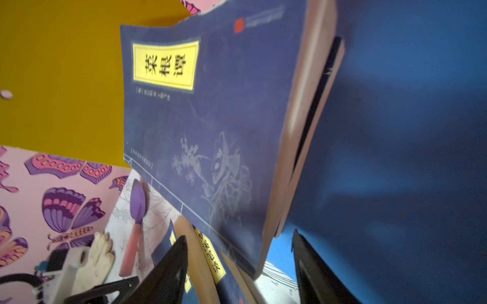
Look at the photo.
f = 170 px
tool tip to the book at (225, 94) = 8.0 cm
remaining stroke from the gripper tips to the yellow label at (164, 65) = 9.4 cm
the yellow label at (164, 65) L-R distance from jaws = Left 5.9 cm
